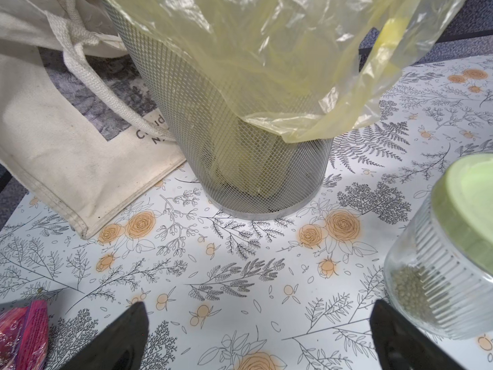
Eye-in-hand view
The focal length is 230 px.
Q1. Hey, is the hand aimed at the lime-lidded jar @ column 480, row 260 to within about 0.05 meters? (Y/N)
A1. N.

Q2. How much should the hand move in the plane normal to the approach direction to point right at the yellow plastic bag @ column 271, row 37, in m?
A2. Right: 0.007 meters, then up: 0.096 meters.

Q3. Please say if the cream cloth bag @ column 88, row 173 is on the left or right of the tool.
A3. Left.

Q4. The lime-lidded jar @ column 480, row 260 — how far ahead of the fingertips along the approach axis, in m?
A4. 0.021 meters.

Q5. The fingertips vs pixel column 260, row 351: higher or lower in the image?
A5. Higher.

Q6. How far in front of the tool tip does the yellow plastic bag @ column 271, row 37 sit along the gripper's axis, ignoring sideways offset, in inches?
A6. 2.4 inches.

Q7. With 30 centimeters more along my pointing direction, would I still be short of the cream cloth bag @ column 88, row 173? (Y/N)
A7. N.

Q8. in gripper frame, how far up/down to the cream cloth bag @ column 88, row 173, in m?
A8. Down: 0.032 meters.

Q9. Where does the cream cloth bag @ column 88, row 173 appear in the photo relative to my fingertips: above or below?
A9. Above.

